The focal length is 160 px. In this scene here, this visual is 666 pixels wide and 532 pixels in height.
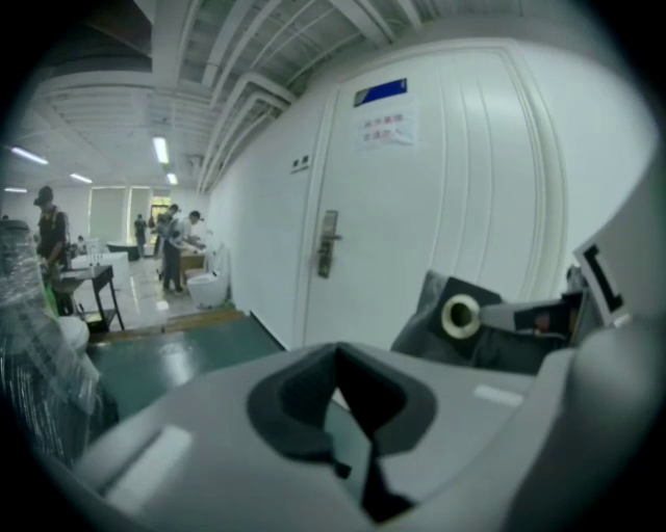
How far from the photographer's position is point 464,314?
18.4 cm

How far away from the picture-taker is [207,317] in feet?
5.144

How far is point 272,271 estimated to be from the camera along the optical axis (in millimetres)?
1206

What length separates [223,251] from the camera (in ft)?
7.320

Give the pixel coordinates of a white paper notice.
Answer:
[385,127]

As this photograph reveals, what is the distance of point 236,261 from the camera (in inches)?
75.00

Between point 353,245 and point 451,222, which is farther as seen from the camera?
point 353,245

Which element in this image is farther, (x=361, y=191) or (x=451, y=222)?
(x=361, y=191)

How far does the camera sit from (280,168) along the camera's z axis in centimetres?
108.0

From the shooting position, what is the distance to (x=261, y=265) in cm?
133.8

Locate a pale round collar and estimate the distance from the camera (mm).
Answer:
(461, 315), 189 mm

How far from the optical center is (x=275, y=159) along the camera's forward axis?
3.738 feet

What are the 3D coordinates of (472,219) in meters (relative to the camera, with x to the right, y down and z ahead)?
(0.425, -0.142, 0.381)

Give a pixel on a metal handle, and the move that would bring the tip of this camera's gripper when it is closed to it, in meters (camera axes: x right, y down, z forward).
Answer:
(327, 242), offset (-0.047, -0.167, 0.650)

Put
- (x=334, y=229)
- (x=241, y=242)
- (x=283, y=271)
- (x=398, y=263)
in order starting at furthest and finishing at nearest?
(x=241, y=242), (x=283, y=271), (x=334, y=229), (x=398, y=263)

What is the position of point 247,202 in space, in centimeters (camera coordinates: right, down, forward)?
(-100.2, -72.6, 157.5)

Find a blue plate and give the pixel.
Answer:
(380, 91)

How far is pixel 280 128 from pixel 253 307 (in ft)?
5.934

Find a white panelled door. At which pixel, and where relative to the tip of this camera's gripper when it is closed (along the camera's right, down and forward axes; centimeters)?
(433, 208), offset (32.0, -24.5, 34.6)

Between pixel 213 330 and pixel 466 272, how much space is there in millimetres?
2006

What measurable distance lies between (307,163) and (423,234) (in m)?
0.799

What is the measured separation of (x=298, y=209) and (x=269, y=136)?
1.081 metres
